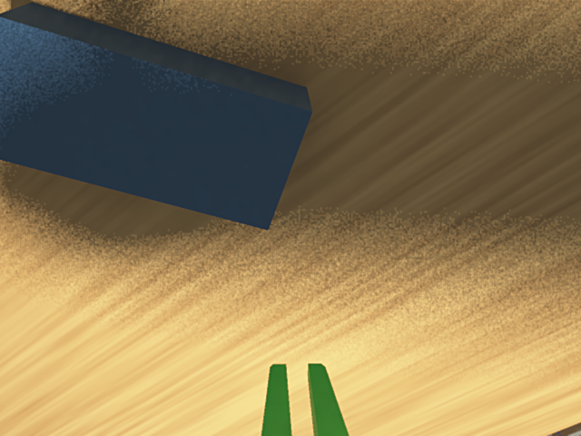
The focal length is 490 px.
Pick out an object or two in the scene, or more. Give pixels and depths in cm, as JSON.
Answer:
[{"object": "block", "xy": [142, 115], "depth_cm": 14.4}]

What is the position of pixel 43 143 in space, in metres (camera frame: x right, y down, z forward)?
(-0.077, -0.023, 0.147)

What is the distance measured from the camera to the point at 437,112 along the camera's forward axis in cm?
17.4

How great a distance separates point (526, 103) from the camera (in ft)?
0.571

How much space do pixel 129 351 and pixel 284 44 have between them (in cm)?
15.8

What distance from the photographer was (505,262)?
210mm

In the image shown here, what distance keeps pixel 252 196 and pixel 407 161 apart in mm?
62

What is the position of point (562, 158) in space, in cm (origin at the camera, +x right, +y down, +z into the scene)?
(9.9, -2.2, 18.6)

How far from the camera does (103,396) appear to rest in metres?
0.246

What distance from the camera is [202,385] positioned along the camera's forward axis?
24.4 centimetres

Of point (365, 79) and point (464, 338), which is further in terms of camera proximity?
point (464, 338)

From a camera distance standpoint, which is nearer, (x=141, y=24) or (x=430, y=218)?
(x=141, y=24)

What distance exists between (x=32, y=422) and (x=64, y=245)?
12.4cm

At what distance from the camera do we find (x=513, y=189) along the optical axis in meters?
0.192

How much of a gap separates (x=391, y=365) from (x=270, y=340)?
0.201 feet

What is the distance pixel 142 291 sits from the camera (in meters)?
0.211

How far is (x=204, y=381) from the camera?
0.794ft

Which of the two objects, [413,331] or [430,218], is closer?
[430,218]
